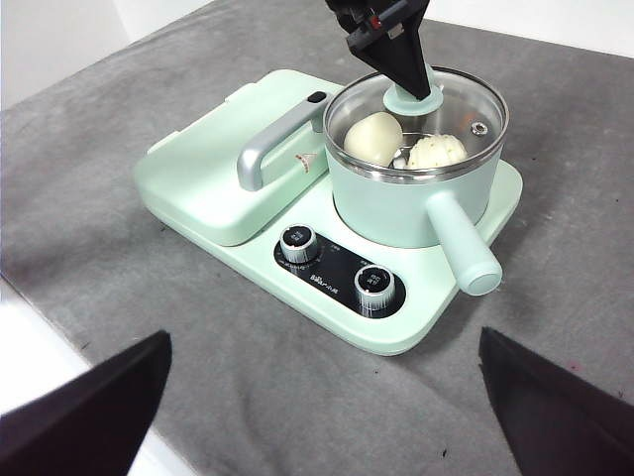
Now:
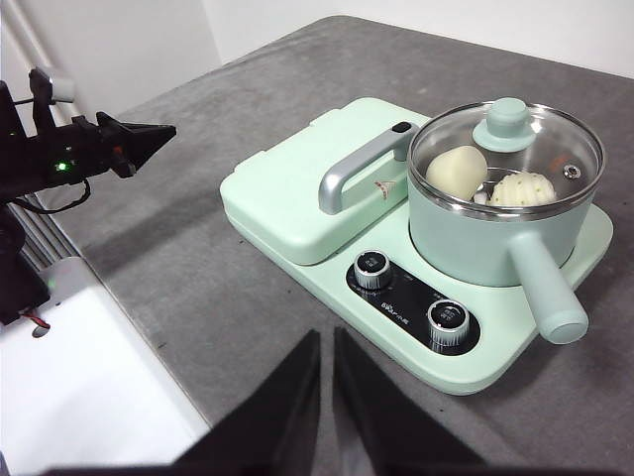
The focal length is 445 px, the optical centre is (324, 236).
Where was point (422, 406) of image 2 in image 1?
[358, 371]
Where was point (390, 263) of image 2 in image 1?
[316, 235]
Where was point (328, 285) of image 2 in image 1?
[256, 263]
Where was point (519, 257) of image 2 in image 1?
[436, 217]
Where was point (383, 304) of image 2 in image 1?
[312, 277]
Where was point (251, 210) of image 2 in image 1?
[167, 194]
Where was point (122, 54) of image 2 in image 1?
[18, 39]
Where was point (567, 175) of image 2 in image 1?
[475, 132]
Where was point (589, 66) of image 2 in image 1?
[496, 30]
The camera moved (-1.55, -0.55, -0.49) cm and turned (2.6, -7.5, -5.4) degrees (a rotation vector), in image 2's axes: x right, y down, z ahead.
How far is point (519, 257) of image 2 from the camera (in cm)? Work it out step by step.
Same point in image 1: (436, 217)
Lens distortion: small
With the camera's turn undone = (436, 217) rotated by (-2.6, 7.5, 5.4) degrees = (501, 251)
Disparity in x = 501 - 519 = -18 px
Pixels from centre = 501 - 324 = 177 px
Depth = (focal length * move right - pixels from centre * move ahead) / disparity = (445 * (-1.55) - 177 * (-0.49)) / (-18) = (-689.75 - (-86.73)) / (-18) = -603.02 / (-18) = 33.5 cm
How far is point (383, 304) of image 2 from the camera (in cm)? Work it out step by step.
Same point in image 1: (312, 277)
Lens distortion: small
With the camera's turn undone = (312, 277) rotated by (-2.6, 7.5, 5.4) degrees = (366, 299)
Disparity in x = 366 - 383 = -17 px
Pixels from centre = 366 - 324 = 42 px
Depth = (focal length * move right - pixels from centre * move ahead) / disparity = (445 * (-1.55) - 42 * (-0.49)) / (-17) = (-689.75 - (-20.58)) / (-17) = -669.17 / (-17) = 39.4 cm
